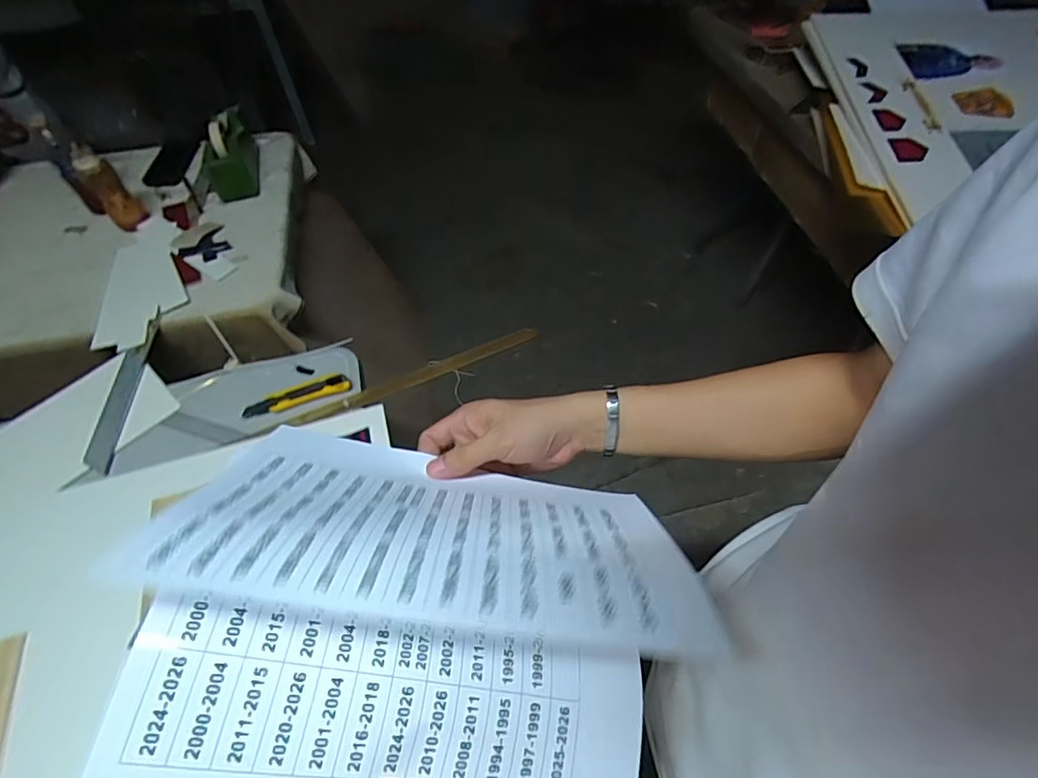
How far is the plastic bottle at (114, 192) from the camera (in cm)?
106.2
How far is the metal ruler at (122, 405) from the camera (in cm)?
86.9
